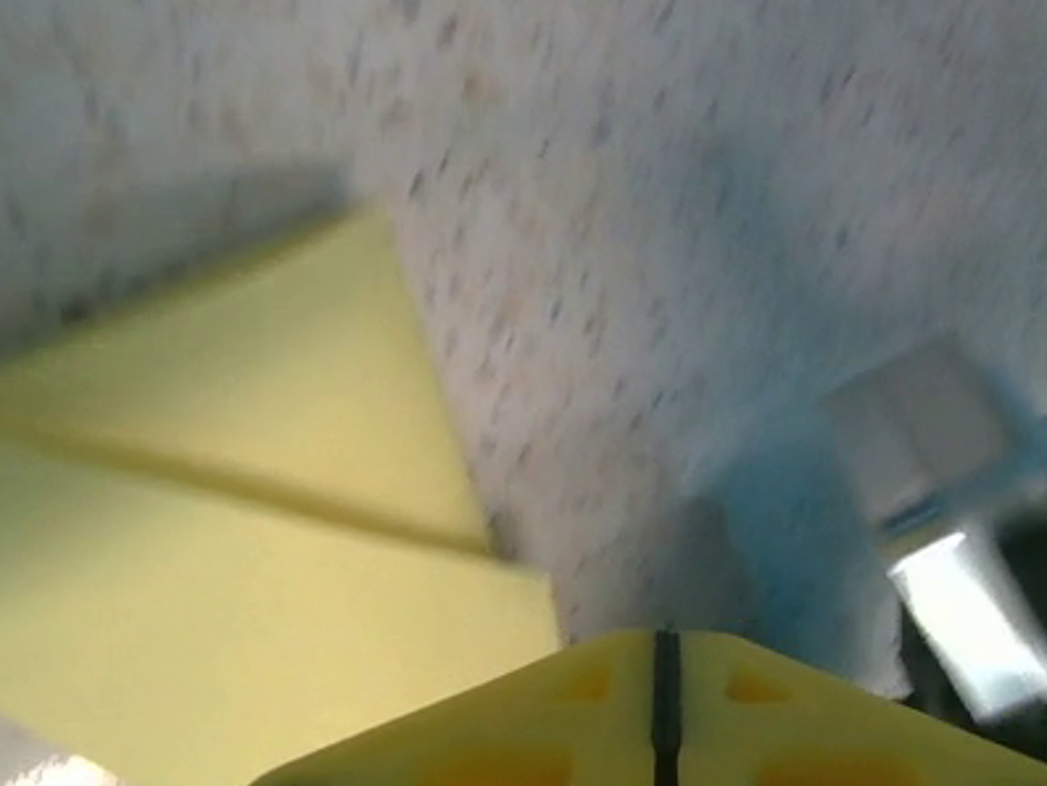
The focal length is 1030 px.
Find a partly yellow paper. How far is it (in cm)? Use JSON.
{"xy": [183, 634], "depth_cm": 12.9}
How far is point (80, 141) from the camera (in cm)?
11.5
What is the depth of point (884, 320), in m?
0.236
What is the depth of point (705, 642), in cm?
8.5
